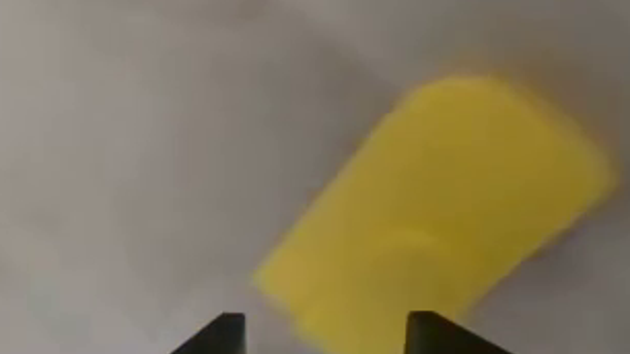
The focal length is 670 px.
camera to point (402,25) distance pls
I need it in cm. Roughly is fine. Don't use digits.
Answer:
eleven centimetres
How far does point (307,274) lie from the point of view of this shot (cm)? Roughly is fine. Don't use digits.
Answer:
twelve centimetres
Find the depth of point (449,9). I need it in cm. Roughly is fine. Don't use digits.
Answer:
ten centimetres
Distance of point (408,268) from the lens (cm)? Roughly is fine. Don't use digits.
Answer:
eleven centimetres
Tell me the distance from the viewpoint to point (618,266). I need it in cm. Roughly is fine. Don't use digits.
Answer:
eleven centimetres
